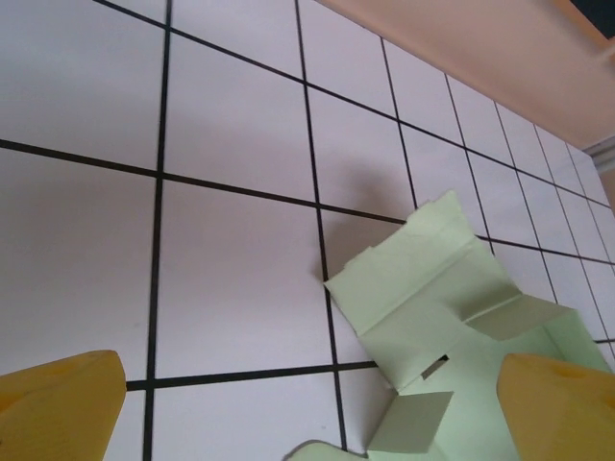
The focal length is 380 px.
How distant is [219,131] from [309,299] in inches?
4.41

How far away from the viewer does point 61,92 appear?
18.0 centimetres

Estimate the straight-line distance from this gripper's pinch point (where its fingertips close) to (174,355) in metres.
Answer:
0.099

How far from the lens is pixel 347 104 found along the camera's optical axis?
0.303 metres

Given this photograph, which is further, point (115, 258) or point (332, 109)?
point (332, 109)

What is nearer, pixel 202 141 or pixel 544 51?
pixel 202 141

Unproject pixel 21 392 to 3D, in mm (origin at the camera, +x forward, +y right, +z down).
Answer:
(71, -54, 30)

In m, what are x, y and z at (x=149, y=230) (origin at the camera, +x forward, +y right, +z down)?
(0.182, -0.075, -0.001)

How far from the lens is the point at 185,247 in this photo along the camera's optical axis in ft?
0.620

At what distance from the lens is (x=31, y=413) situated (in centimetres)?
6.5

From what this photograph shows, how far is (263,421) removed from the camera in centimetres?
18.2

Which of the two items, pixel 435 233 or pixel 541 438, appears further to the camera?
pixel 435 233

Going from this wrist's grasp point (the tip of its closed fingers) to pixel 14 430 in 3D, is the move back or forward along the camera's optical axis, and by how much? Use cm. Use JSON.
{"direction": "back", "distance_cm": 3.2}

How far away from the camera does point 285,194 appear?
0.237 m

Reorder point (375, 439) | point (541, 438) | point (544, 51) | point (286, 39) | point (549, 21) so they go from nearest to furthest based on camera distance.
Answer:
point (541, 438) < point (375, 439) < point (286, 39) < point (549, 21) < point (544, 51)

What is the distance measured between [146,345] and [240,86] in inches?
6.57

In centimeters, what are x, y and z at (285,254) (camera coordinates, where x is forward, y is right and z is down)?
(22.1, -1.2, 1.3)

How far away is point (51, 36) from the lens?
186 mm

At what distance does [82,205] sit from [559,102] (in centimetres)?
61.9

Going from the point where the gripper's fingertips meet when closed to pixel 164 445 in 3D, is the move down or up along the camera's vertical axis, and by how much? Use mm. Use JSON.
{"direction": "down", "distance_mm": 54}

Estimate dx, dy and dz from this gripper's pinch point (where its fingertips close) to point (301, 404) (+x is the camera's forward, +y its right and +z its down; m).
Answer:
(0.101, -0.004, 0.054)

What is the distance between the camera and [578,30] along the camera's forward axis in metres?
0.427

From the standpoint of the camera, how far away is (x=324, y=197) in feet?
0.833

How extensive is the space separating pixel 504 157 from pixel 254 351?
0.385 m

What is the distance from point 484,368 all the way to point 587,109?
0.518 m

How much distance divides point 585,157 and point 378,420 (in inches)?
24.59

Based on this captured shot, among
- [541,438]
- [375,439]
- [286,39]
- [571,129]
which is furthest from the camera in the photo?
[571,129]
